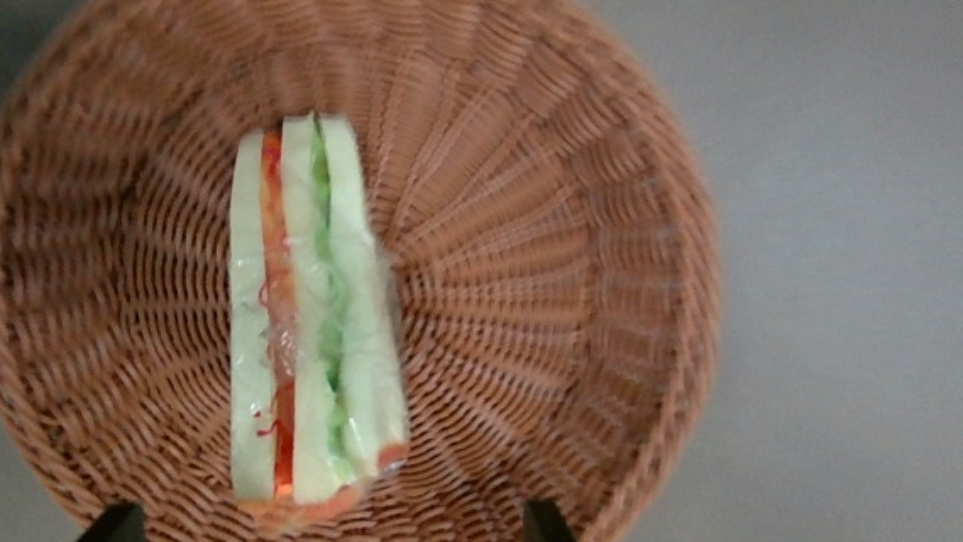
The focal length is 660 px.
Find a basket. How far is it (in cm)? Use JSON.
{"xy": [540, 207], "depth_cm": 28.5}
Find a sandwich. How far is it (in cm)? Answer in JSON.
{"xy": [317, 402], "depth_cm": 23.9}
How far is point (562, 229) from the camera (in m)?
0.285
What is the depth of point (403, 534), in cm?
29.5
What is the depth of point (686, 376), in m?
0.261
